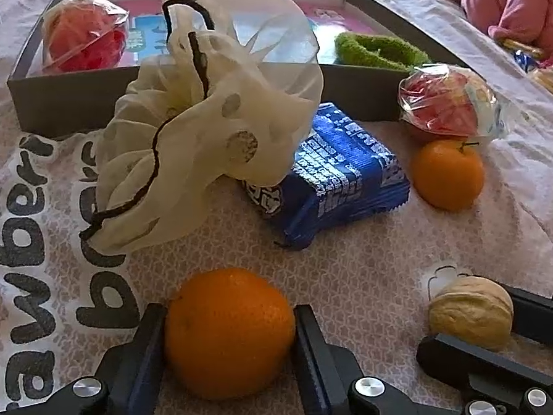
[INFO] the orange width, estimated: 4 cm
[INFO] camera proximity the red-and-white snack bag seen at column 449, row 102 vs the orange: The orange
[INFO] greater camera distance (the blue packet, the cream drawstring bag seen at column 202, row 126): The blue packet
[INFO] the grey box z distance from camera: 16 cm
